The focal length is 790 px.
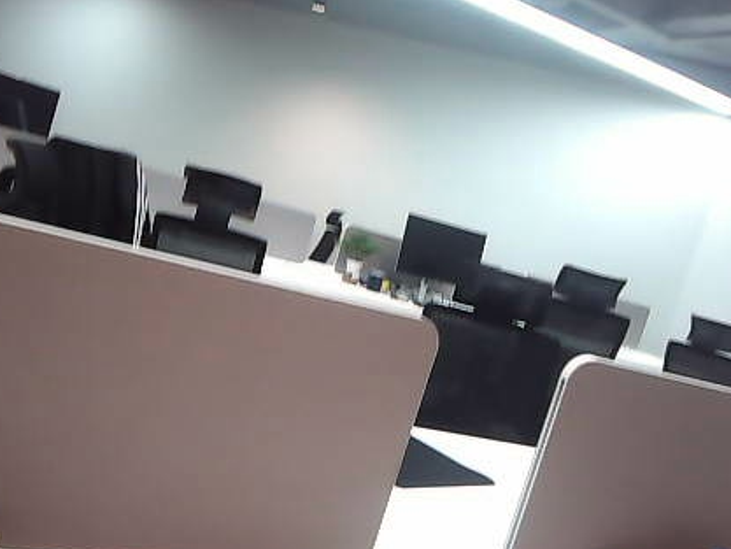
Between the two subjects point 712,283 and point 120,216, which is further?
point 712,283

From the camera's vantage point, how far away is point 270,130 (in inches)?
212.76

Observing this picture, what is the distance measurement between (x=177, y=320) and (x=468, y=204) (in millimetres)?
4965

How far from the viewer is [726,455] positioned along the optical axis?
1089mm

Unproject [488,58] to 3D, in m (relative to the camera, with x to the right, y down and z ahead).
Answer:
(0.845, -1.492, 5.607)

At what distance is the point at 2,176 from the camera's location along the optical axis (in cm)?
257.9

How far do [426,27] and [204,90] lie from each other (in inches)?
62.25

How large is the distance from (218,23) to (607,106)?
9.087 ft

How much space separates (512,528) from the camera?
3.398 feet

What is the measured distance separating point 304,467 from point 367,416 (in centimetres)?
9.0

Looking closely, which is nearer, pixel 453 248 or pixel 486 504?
pixel 486 504

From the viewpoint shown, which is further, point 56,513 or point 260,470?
point 260,470

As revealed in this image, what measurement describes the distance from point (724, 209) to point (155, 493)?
5706mm

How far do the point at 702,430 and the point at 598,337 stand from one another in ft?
8.28

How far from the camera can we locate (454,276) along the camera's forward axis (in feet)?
13.95

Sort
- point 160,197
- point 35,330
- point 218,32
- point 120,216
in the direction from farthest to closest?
1. point 218,32
2. point 160,197
3. point 120,216
4. point 35,330

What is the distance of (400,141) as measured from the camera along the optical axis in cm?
553.5

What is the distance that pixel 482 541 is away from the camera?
4.084 ft

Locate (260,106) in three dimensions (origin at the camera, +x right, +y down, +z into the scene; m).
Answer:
(-0.713, -1.140, 5.386)

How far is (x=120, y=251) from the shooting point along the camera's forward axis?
2.434 ft

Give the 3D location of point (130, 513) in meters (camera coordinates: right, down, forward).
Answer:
(-0.241, 0.245, 0.802)

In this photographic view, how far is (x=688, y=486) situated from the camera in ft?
3.55

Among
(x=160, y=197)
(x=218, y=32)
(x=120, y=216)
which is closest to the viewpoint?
(x=120, y=216)
